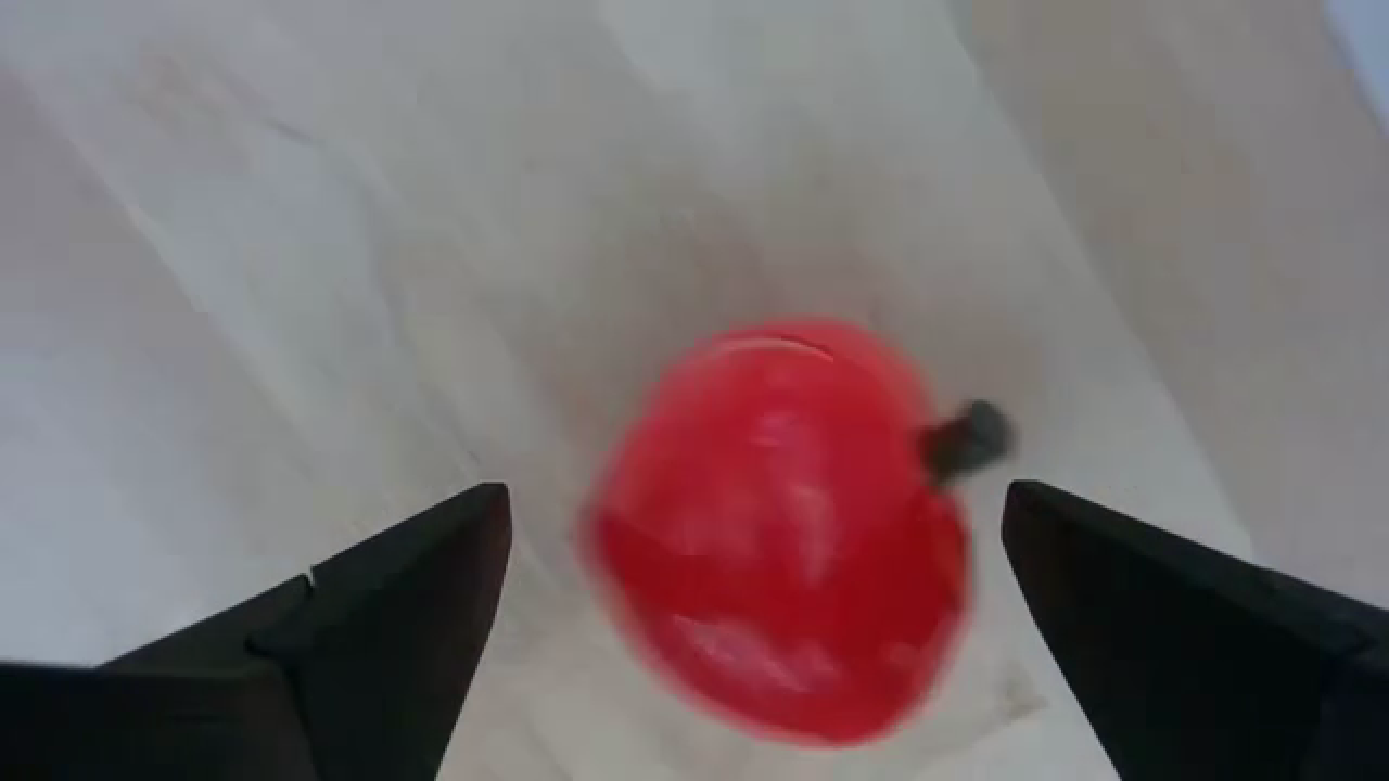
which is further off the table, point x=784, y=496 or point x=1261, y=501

point x=784, y=496

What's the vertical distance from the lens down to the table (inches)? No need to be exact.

5

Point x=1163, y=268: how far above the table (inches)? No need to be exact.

0

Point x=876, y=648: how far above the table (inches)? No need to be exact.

2

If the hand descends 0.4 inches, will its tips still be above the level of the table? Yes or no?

yes

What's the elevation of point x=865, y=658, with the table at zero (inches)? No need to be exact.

2

